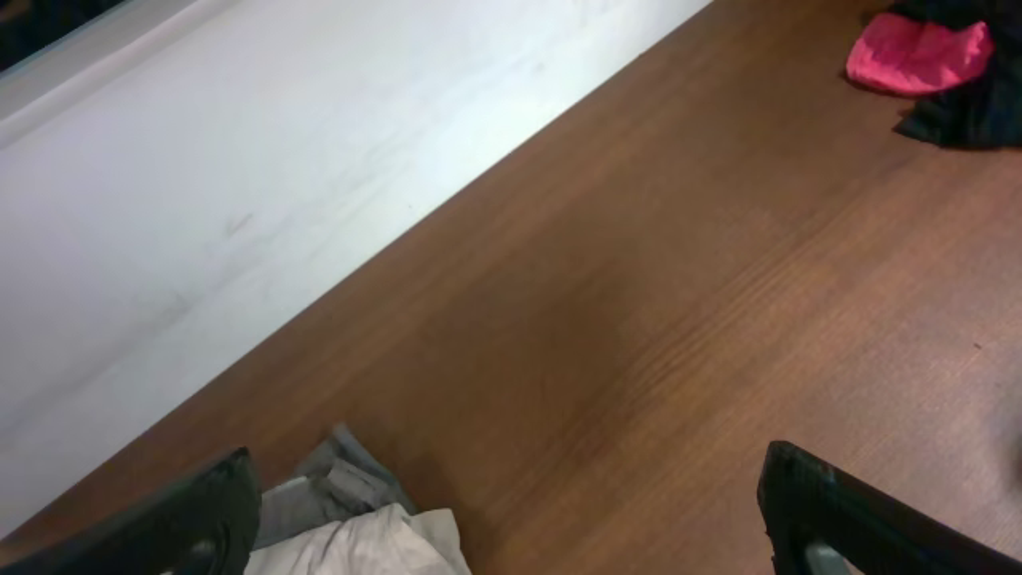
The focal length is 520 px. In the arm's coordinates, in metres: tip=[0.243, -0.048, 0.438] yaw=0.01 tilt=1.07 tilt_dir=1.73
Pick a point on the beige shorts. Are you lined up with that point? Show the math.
Beige shorts: at (371, 548)
Going straight down, the gripper lands: below the picture
Error right in the picture ≈ -0.231 m
Error up in the picture ≈ 0.040 m
Picture right, in the arm's axes = (cos(yaw), sin(yaw)) = (cos(0.01), sin(0.01)) = (1.000, 0.010)
Picture up, in the arm's axes = (-sin(yaw), cos(yaw)) = (-0.010, 1.000)
Move = error right × picture right + error up × picture up = -0.231 × (1.000, 0.010) + 0.040 × (-0.010, 1.000) = (-0.231, 0.038) m
New position = tip + move = (0.243, -0.048) + (-0.231, 0.038) = (0.012, -0.010) m
Length of the move = √((-0.231)² + 0.038²) = 0.234 m
Lined up (within 0.02 m)? 0.234 ≥ 0.02, so no
